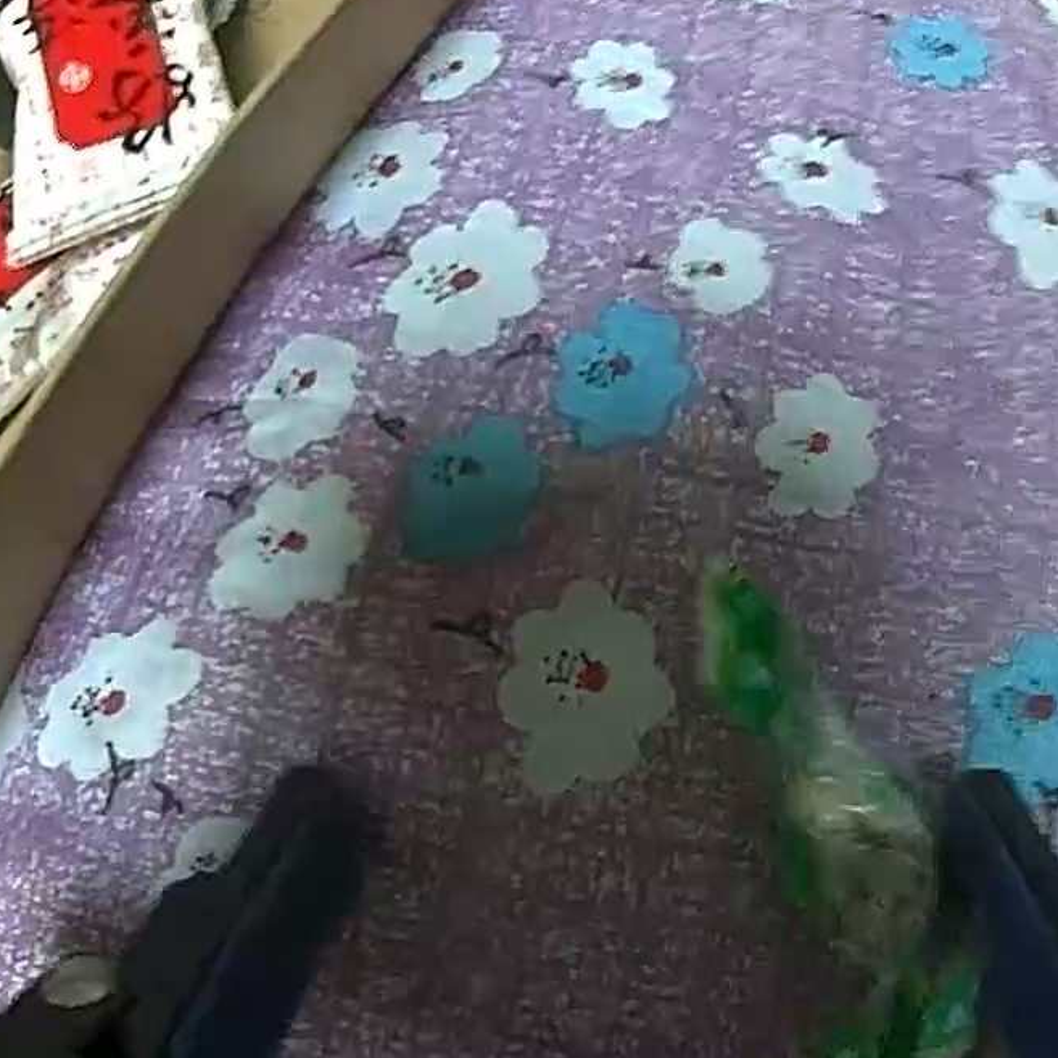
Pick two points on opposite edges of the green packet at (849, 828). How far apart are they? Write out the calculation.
Physical span ~ 1.9 cm
Opposite edges: (774, 850), (923, 808)
Span in pixels = sqrt((923 - 774)**2 + (850 - 808)**2) = 155 px
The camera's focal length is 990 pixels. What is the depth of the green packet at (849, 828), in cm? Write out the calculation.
Distance = focal length * physical span / span in pixels = 990 * 1.9 / 155 = 12.1 cm
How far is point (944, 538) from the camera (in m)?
0.135
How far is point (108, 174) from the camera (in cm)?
11.7
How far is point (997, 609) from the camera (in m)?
0.132
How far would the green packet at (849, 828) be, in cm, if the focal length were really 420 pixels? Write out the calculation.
Distance = focal length * physical span / span in pixels = 420 * 1.9 / 155 = 5.1 cm
